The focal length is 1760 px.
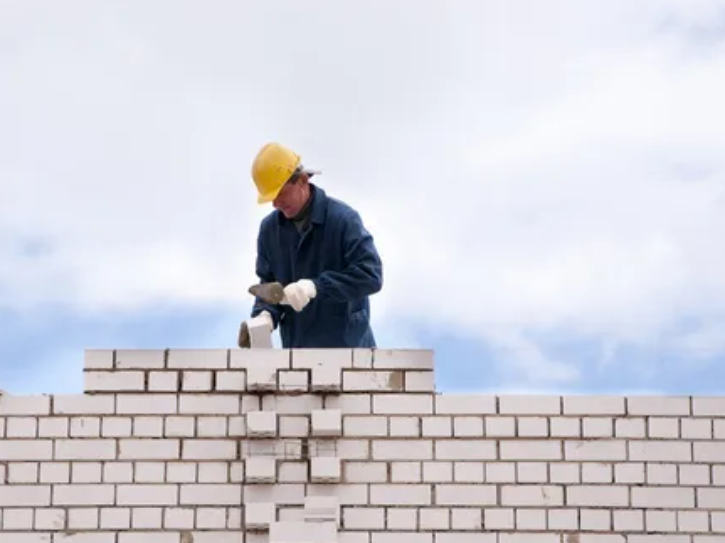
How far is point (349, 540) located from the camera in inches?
395

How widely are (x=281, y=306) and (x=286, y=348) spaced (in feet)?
2.20

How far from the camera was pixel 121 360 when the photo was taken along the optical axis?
406 inches

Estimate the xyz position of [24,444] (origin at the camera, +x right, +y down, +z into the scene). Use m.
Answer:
(-1.97, 1.01, 10.23)

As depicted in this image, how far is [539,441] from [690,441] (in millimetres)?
881

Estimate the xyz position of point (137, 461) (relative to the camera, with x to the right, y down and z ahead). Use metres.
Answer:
(-1.30, 1.10, 10.15)

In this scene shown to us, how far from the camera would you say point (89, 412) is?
10.2m

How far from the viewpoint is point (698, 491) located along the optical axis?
33.5 feet

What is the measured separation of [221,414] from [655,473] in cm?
254

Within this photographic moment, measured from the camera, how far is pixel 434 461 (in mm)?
10173

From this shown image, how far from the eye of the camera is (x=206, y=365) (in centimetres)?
1031

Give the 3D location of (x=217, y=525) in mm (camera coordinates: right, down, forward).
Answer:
(-826, 1450, 10043)

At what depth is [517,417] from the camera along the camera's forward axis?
10.3 meters

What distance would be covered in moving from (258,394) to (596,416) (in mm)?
1974

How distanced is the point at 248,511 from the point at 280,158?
230cm

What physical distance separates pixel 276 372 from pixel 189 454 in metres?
0.70

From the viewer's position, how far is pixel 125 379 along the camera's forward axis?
10.3 meters

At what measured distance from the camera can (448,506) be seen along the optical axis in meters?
10.1
